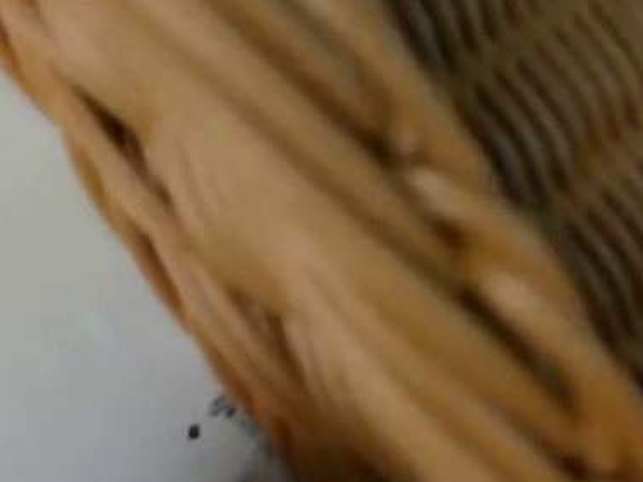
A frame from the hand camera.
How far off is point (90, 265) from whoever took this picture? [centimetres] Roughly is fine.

13 cm

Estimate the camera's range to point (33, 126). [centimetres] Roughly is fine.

13 cm

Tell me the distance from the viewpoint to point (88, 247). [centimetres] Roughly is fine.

13 cm

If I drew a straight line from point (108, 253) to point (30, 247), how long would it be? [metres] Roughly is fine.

0.01 m

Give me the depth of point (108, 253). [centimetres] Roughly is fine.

13 cm

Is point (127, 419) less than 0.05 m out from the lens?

no

